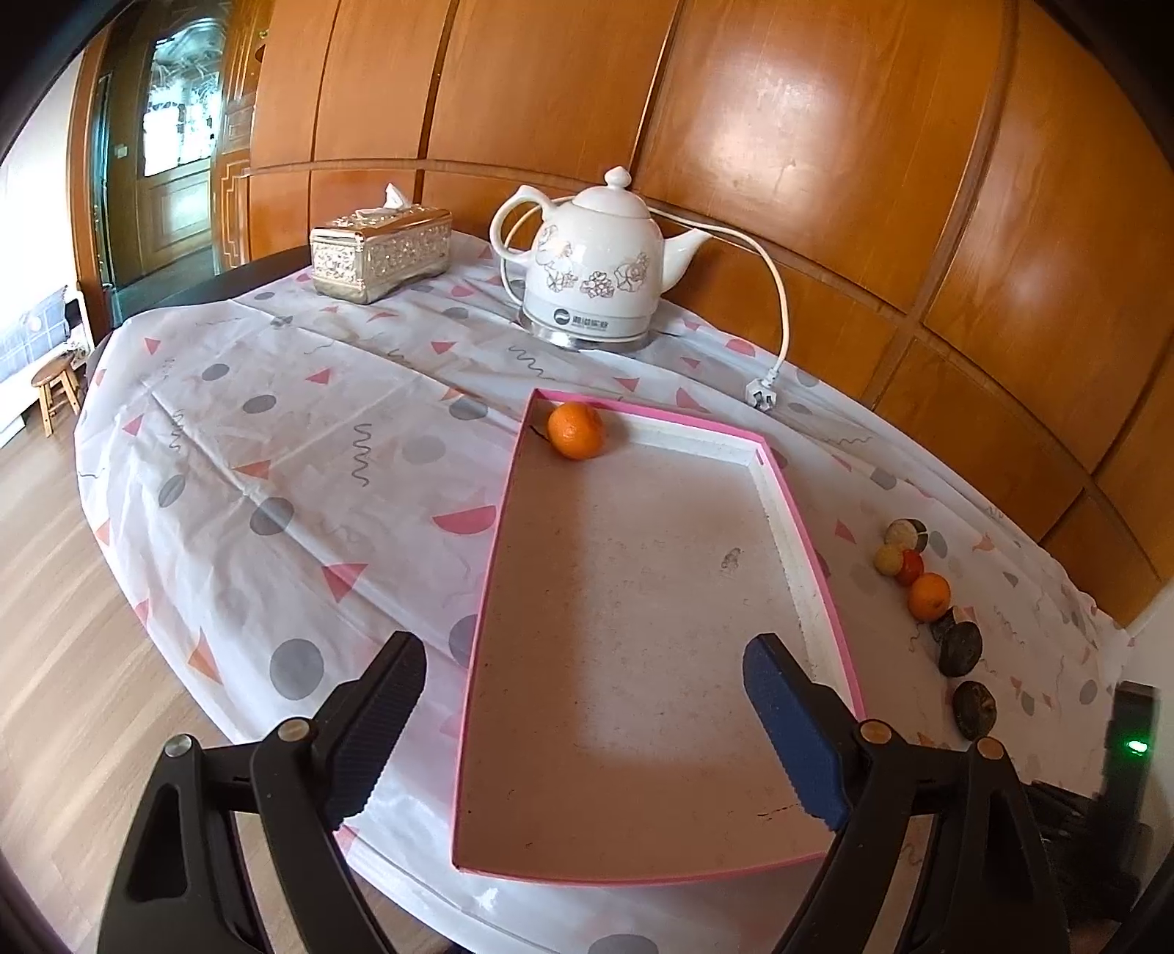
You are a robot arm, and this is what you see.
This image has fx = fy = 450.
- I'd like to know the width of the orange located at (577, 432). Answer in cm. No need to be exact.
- 4 centimeters
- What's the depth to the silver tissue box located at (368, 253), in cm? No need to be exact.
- 42 centimeters
